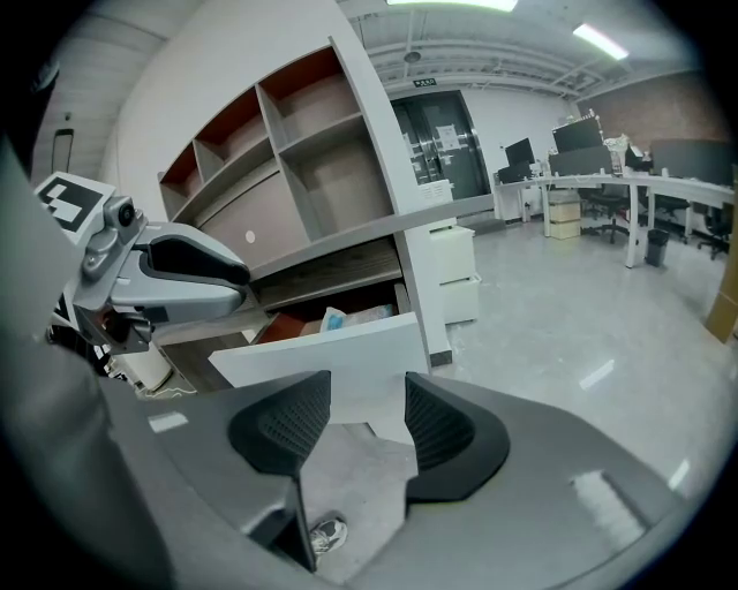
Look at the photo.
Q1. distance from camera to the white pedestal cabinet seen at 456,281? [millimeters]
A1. 908

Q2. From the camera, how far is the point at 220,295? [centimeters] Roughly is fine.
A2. 10

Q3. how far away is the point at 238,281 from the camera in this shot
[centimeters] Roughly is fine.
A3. 14

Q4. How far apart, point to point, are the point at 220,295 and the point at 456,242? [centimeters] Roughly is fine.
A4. 94

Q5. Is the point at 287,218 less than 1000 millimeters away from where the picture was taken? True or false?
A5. true

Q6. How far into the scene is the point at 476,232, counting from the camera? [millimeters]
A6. 2724

